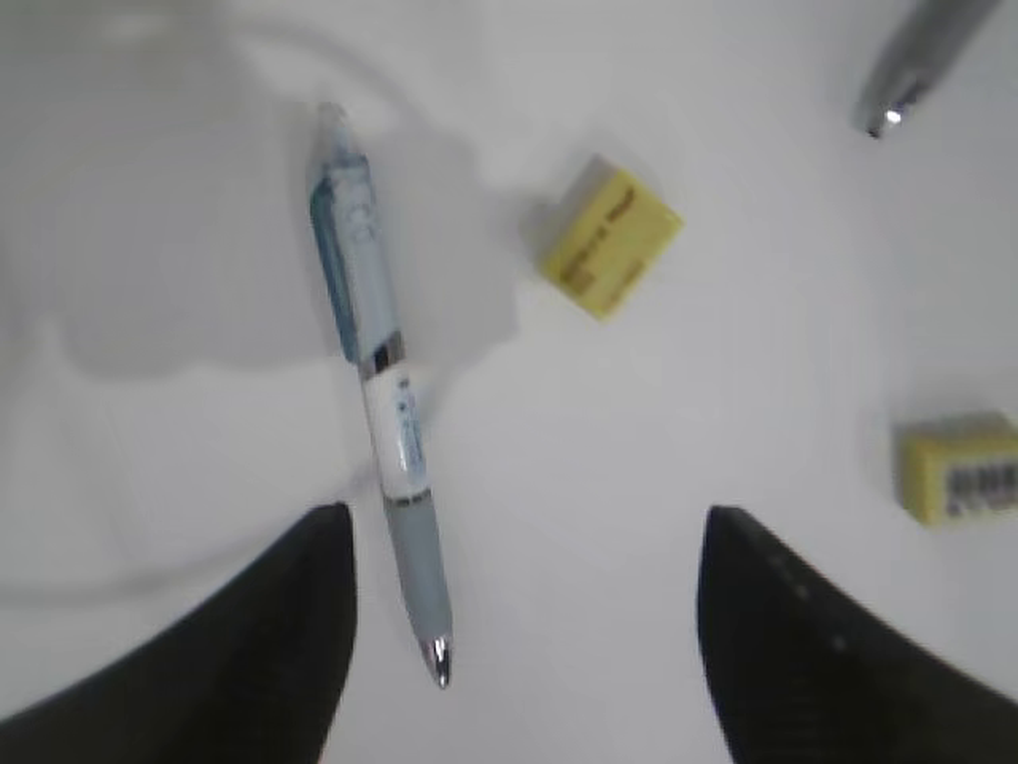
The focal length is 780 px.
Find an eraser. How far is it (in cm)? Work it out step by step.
Pixel: (624, 226)
Edges: (570, 295), (651, 191)
Apparent span = √((651 - 570)² + (295 - 191)²) = 132 px
Physical span ≈ 3.0 cm
Distance from the camera = focal length × physical span / apparent span = 780 × 3.0 / 132 = 17.7 cm
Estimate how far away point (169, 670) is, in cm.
7.5
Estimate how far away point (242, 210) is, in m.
0.18
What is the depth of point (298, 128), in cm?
18.3
